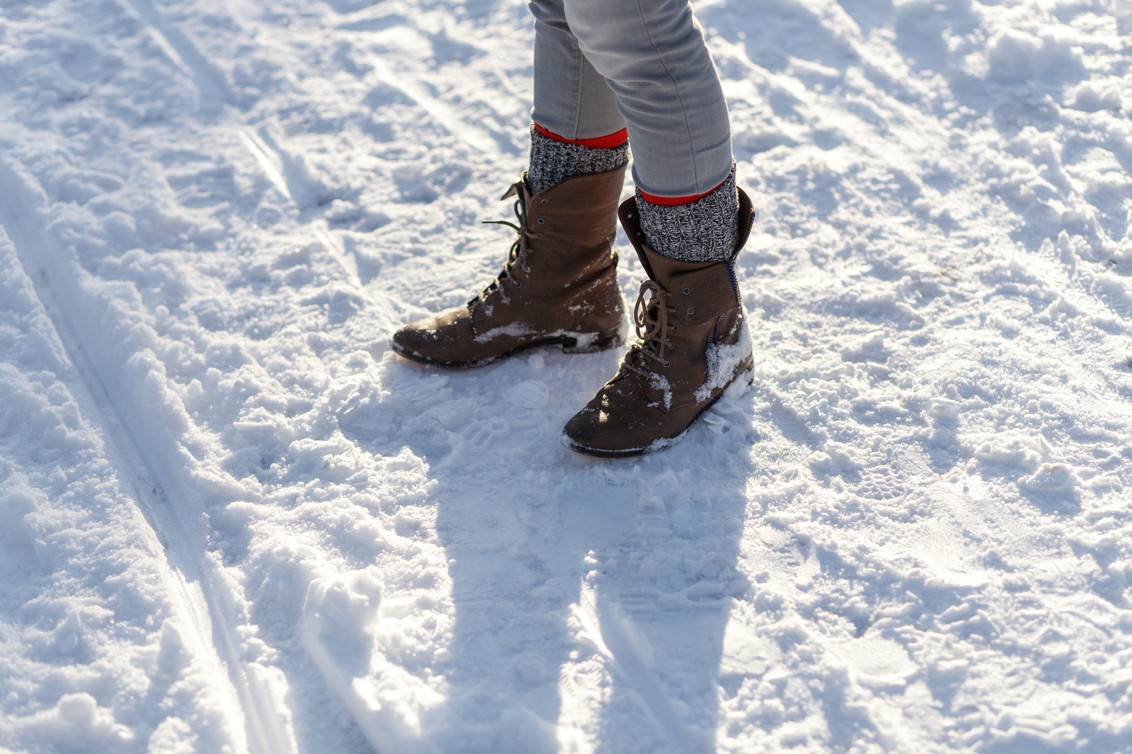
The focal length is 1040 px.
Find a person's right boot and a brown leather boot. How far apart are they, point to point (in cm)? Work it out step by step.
Person's right boot: pixel (539, 283), depth ≈ 118.8 cm
Brown leather boot: pixel (669, 352), depth ≈ 110.8 cm
Gap in the image plane ≈ 16.2 cm
Depth gap = 118.8 − 110.8 = 8.0 cm
Distance = √(gap in the image plane² + depth gap²) = √(16.2² + 8.0²) = 18.1 cm
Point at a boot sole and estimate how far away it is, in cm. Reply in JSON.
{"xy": [562, 341], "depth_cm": 122.7}
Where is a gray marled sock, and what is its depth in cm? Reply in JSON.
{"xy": [569, 161], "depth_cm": 111.8}
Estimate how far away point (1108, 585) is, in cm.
95.3
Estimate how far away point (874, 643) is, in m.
0.94
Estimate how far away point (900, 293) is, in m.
1.26
